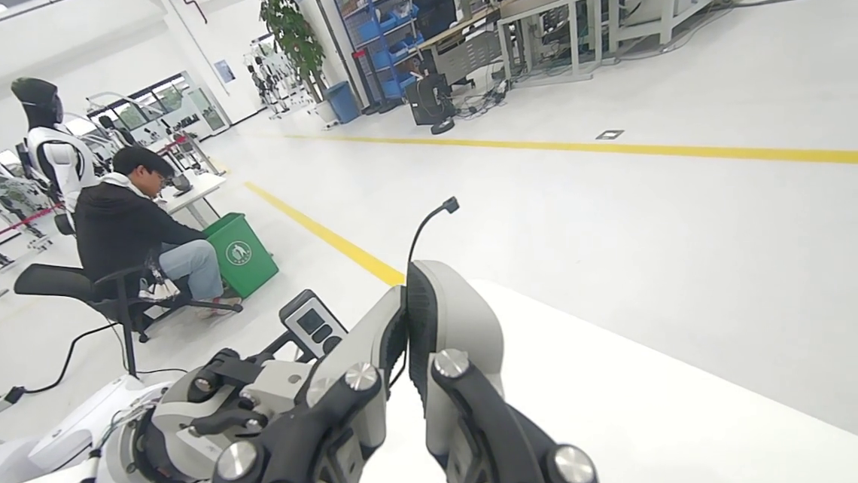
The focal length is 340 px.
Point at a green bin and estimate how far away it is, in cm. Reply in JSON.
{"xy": [247, 265], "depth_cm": 221.8}
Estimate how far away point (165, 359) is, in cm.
206.1
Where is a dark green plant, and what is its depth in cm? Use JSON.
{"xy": [281, 13], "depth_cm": 445.5}
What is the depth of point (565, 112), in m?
2.636
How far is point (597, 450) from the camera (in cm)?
32.2
